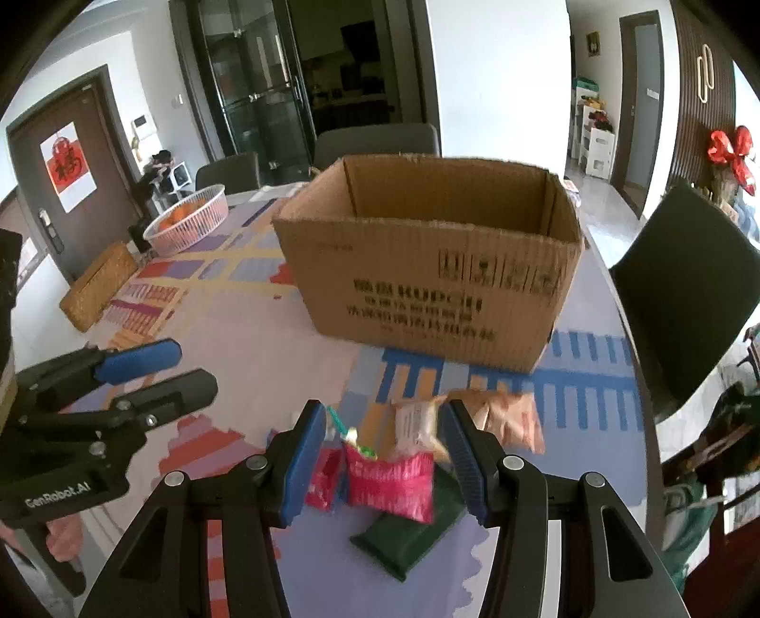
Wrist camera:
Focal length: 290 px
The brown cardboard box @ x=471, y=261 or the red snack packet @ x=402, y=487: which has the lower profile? the red snack packet
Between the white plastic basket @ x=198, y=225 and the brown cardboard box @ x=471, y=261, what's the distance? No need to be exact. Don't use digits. twenty-five inches
